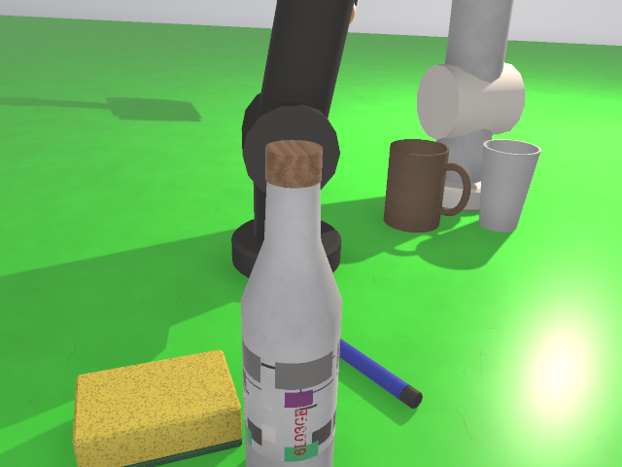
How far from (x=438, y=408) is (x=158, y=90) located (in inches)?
54.54

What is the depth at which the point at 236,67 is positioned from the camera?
2033 millimetres

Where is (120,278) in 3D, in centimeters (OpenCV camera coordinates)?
(-21.3, 5.1, 62.2)

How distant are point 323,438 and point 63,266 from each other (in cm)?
42.8

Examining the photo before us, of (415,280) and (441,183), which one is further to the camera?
(441,183)

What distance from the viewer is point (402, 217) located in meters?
0.751

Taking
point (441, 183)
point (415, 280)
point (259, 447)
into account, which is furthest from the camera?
point (441, 183)

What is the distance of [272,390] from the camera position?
322 mm

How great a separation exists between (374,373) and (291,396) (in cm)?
16.0

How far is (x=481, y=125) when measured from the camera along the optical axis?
31.39 inches

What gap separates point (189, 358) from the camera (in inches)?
17.23

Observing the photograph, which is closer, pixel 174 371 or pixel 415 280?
pixel 174 371

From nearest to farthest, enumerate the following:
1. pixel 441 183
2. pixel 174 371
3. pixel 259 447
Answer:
pixel 259 447 → pixel 174 371 → pixel 441 183

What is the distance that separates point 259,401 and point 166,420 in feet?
0.281

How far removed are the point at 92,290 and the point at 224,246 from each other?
0.169 m

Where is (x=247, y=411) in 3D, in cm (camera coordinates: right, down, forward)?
(-4.0, 11.1, 34.7)

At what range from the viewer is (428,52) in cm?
262.2

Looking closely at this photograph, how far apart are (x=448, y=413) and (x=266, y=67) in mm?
369

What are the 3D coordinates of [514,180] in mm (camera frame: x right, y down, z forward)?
(265, -69, 725)

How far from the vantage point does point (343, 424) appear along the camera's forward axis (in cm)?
42.8

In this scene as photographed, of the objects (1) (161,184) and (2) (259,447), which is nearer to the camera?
(2) (259,447)

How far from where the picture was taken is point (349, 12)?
0.543 m

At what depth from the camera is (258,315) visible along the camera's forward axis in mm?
308
